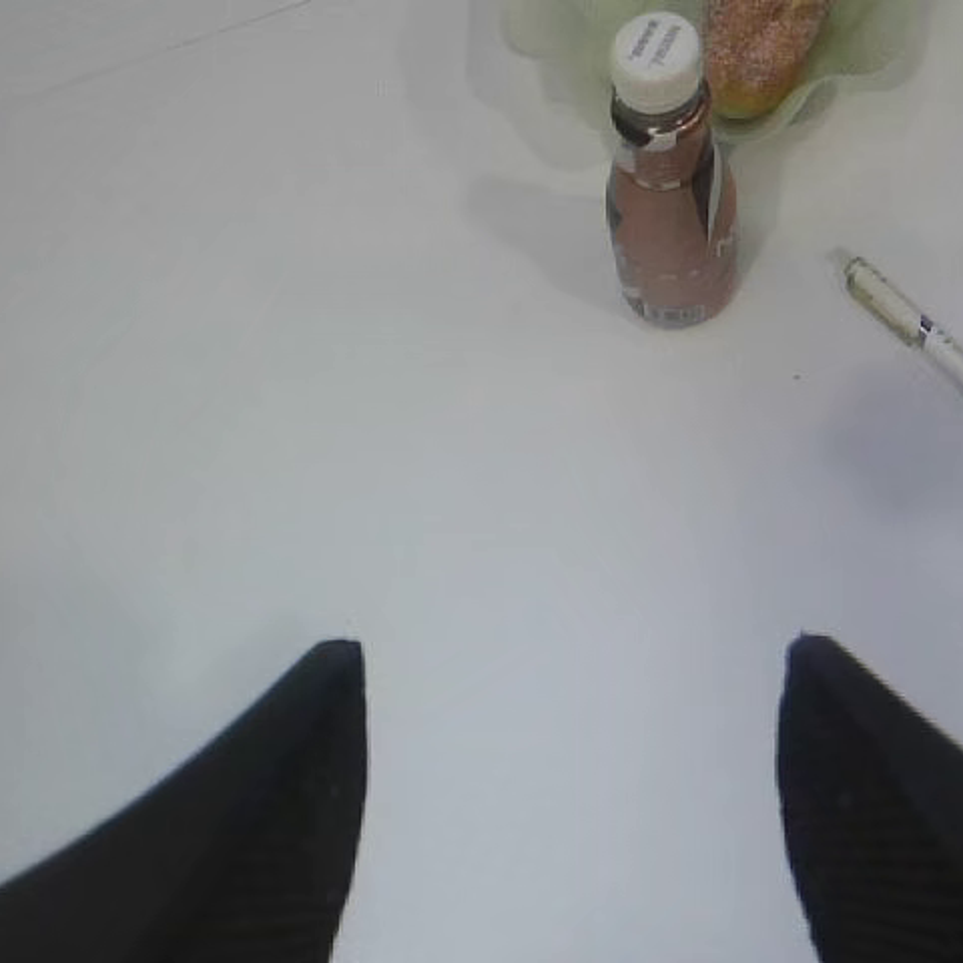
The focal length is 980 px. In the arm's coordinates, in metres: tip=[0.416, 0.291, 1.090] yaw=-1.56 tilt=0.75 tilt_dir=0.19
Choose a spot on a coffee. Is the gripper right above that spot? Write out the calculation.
Coffee: pixel (671, 181)
Going straight down, the gripper lands at: (683, 798)
Offset right in the picture: about 0.007 m
Offset up in the picture: about 0.226 m
Picture right, in the arm's axes = (cos(yaw), sin(yaw)) = (cos(-1.56), sin(-1.56)) = (0.011, -1.000)
Picture up, in the arm's axes = (-sin(yaw), cos(yaw)) = (1.000, 0.011)
Move = offset right * picture right + offset up * picture up = 0.007 * (0.011, -1.000) + 0.226 * (1.000, 0.011) = (0.226, -0.005) m
Goal = tip + move = (0.416, 0.291) + (0.226, -0.005) = (0.642, 0.286) m
Distance to move = sqrt(0.226^2 + (-0.005)^2) = 0.226 m
Lined up (within 0.02 m)? 0.226 >= 0.02, so no
